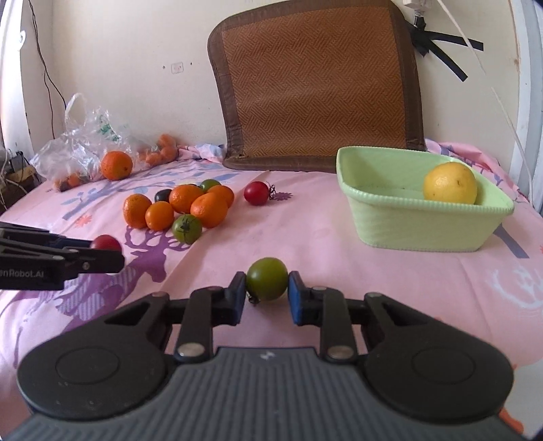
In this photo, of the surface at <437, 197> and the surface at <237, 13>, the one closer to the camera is the surface at <437, 197>.
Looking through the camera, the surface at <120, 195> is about 36 centimeters away.
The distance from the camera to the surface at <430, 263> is 17 centimeters.
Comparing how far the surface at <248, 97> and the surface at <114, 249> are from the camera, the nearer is the surface at <114, 249>.
